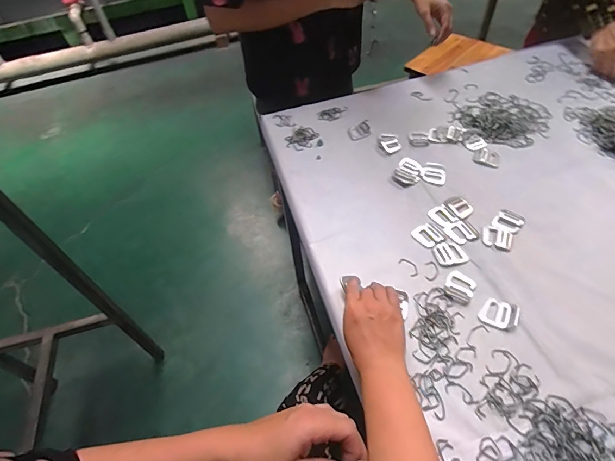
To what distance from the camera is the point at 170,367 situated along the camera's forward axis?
1.323 meters

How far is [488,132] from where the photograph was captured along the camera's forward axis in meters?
0.759

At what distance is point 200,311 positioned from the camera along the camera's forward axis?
148.4cm

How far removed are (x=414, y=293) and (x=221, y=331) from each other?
101.7 cm

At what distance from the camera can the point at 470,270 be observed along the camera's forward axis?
0.559 m

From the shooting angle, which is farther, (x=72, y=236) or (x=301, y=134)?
(x=72, y=236)

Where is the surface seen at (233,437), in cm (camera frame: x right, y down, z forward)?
(-6.9, 19.2, 34.4)

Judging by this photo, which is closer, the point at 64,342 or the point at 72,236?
the point at 64,342

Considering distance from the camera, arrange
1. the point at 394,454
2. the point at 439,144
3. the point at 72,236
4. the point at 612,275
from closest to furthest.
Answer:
the point at 394,454 < the point at 612,275 < the point at 439,144 < the point at 72,236

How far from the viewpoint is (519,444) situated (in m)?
0.414

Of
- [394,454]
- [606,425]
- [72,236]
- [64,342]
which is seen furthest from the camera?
[72,236]

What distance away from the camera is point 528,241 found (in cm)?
58.7

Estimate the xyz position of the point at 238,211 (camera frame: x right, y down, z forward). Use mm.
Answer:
(-328, -91, 1759)

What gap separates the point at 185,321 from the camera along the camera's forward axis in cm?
144.7

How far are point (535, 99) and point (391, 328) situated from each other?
706 millimetres

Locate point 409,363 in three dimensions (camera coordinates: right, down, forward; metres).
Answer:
(0.131, 0.171, 0.476)

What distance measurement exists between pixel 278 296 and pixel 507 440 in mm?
1097

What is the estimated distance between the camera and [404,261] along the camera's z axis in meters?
0.578

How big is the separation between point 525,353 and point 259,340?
100.4cm

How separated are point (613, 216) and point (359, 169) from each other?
0.422m

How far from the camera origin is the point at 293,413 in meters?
0.349

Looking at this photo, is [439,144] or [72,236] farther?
[72,236]

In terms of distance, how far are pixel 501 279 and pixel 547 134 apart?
1.297 ft
